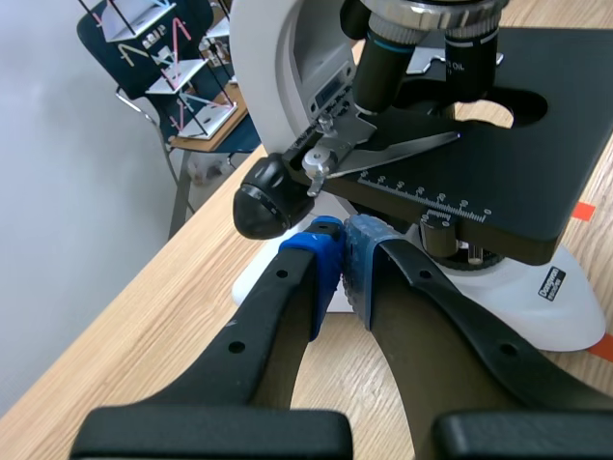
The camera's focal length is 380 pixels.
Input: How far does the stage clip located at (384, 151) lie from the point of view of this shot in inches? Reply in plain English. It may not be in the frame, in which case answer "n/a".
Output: 7.4 inches, roughly.
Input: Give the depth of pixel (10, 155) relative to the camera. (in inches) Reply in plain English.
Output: About 39.2 inches.
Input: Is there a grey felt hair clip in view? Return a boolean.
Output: False
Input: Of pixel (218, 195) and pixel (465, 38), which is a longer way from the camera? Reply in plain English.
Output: It would be pixel (218, 195).
